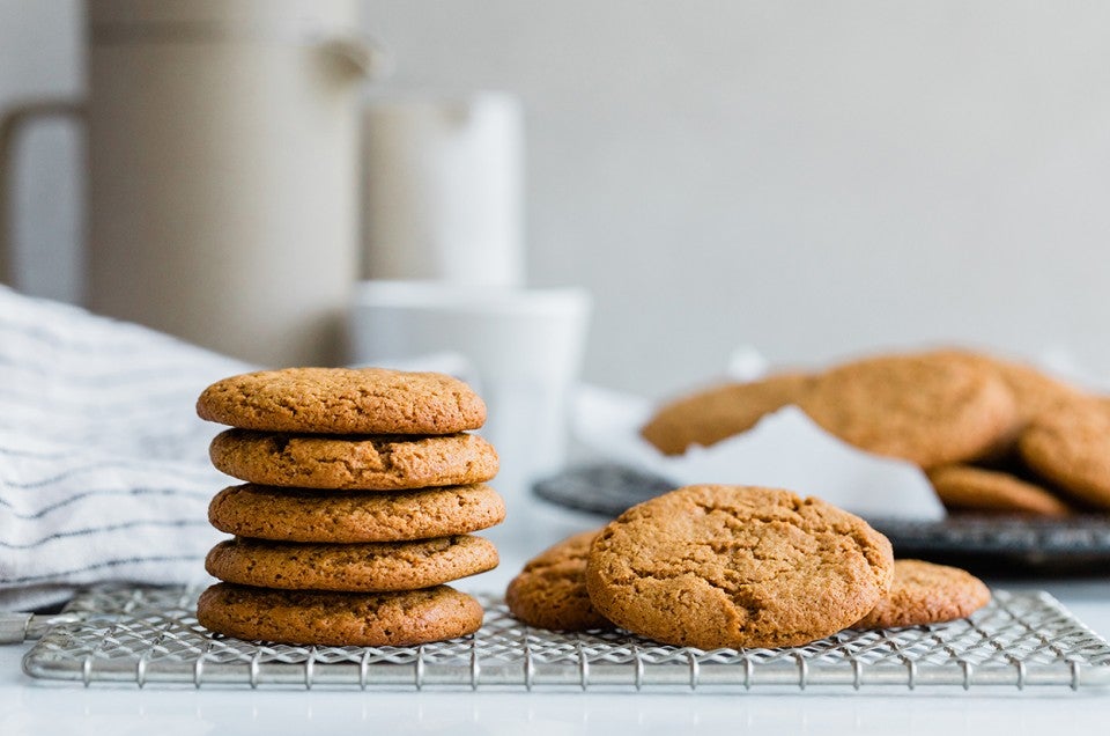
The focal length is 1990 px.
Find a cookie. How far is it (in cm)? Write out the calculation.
Pixel: (737, 568)
Edges: (586, 568), (892, 568)
Size in the image = 892 − 586 = 306 px
Actual size ≈ 7.2 cm
Depth = focal length × actual size ÷ size in the image = 1990 × 7.2 ÷ 306 = 46.8 cm
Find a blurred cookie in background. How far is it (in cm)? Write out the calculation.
Pixel: (720, 411)
Edges: (644, 438), (812, 380)
Size in the image = √((812 − 644)² + (438 − 380)²) = 178 px
Actual size ≈ 5.8 cm
Depth = focal length × actual size ÷ size in the image = 1990 × 5.8 ÷ 178 = 64.8 cm
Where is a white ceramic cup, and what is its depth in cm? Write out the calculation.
Pixel: (496, 351)
Edges: (364, 281), (568, 409)
Size in the image = √((568 − 364)² + (409 − 281)²) = 241 px
Actual size ≈ 8.4 cm
Depth = focal length × actual size ÷ size in the image = 1990 × 8.4 ÷ 241 = 69.4 cm
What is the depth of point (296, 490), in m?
0.472
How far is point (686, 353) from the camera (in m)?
0.909
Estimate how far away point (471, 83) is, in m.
0.895
